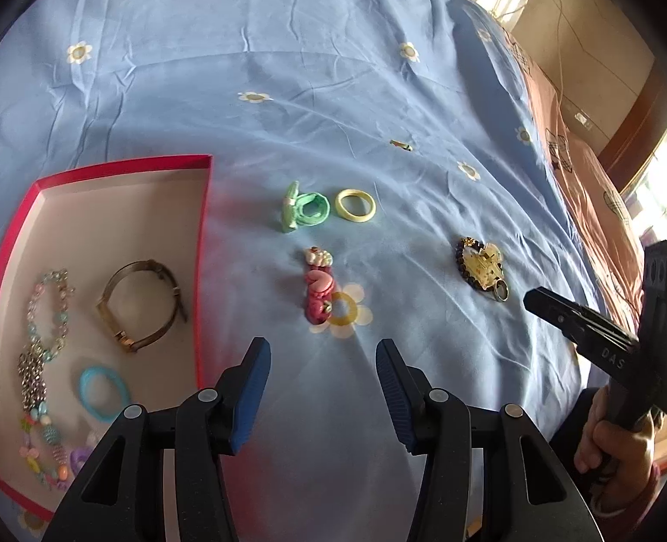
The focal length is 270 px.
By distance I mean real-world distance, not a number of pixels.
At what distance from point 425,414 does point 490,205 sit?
0.33 meters

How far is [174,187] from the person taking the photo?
0.652ft

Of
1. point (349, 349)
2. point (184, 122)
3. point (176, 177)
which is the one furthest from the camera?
point (184, 122)

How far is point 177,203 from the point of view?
7.55 inches

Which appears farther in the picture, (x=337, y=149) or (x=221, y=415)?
(x=337, y=149)

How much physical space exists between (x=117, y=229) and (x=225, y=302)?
0.12 m

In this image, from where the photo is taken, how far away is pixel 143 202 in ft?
0.60

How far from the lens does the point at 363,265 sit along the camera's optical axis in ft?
0.69

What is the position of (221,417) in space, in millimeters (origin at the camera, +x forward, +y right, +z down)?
(67, -34, 45)

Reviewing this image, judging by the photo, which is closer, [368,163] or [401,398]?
[401,398]

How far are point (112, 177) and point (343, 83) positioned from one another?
1.207ft

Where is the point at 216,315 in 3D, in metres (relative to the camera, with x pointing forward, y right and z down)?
(0.158, -0.075, 0.028)

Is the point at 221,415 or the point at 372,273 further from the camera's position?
the point at 372,273

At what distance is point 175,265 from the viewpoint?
0.543ft

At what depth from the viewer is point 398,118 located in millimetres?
385

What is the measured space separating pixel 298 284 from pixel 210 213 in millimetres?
96

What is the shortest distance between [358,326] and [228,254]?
10.7 centimetres

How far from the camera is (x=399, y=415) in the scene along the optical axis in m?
0.08

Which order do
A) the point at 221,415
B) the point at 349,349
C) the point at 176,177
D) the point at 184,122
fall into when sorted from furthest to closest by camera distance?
the point at 184,122, the point at 176,177, the point at 349,349, the point at 221,415

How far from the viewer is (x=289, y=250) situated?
7.87 inches

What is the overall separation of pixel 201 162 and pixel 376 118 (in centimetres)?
27.4

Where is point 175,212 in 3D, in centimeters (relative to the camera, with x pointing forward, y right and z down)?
(18.7, -12.8, -4.8)

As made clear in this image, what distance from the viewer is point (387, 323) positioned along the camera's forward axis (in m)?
0.19
